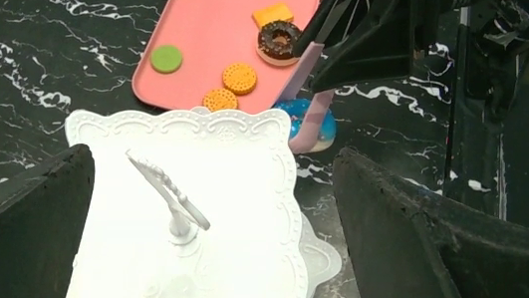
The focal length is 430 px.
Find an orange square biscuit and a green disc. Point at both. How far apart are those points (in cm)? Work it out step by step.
Orange square biscuit: at (272, 14), depth ~ 65.1 cm
Green disc: at (166, 60), depth ~ 61.1 cm
Offset in the image plane ~ 17.1 cm
Depth offset = 65.1 - 61.1 = 4.0 cm
Distance = sqrt(offset in the image plane**2 + depth offset**2) = sqrt(17.1**2 + 4.0**2) = 17.6 cm
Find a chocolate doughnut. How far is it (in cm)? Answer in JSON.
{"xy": [279, 40], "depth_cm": 61.6}
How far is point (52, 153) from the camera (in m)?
0.55
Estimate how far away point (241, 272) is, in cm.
24.9
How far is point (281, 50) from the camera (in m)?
0.60
